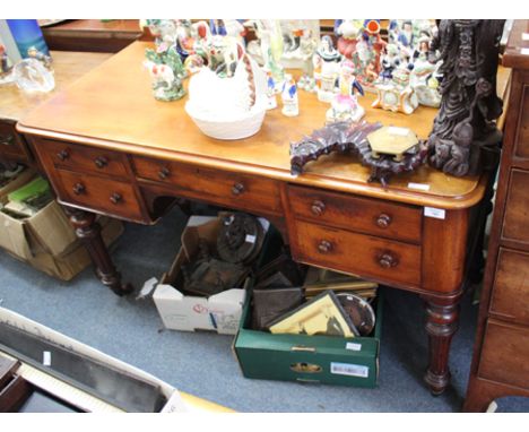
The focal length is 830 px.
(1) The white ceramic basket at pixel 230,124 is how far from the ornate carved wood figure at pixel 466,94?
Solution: 0.66 m.
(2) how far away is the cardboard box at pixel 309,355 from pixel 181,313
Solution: 0.53 m.
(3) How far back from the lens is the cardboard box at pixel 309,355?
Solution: 2.57 m.
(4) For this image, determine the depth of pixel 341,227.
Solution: 2.23 m.
